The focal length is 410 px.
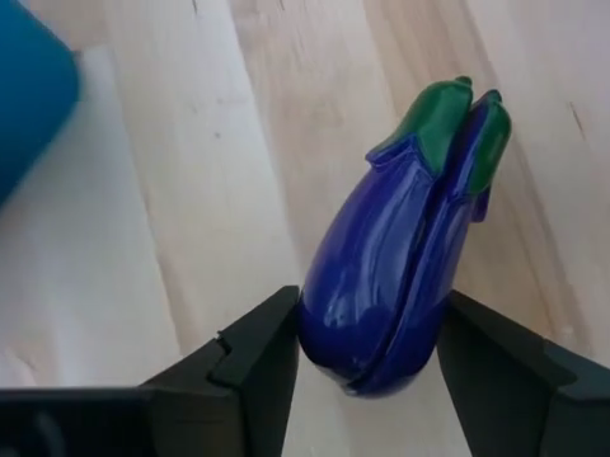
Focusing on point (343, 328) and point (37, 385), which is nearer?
point (343, 328)

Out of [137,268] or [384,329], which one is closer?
[384,329]

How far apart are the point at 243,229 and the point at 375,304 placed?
7.4 centimetres

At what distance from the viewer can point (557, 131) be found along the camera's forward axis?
14.4 centimetres

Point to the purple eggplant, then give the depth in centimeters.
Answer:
[395,274], 9.5 centimeters

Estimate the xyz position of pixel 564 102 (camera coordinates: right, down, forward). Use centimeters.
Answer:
(9.6, -4.6, 14.5)

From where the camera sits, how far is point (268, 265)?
0.15 meters

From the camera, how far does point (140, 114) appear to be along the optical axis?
16.5 centimetres

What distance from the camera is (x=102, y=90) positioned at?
0.17m

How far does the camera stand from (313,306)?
0.10 meters

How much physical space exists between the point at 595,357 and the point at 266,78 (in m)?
0.16

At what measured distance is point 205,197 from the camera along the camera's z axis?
0.16 m

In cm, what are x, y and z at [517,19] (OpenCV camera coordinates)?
(8.0, -7.9, 14.9)

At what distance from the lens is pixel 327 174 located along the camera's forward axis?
0.15 metres

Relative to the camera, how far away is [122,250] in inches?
6.31

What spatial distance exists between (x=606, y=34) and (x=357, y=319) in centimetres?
14.5
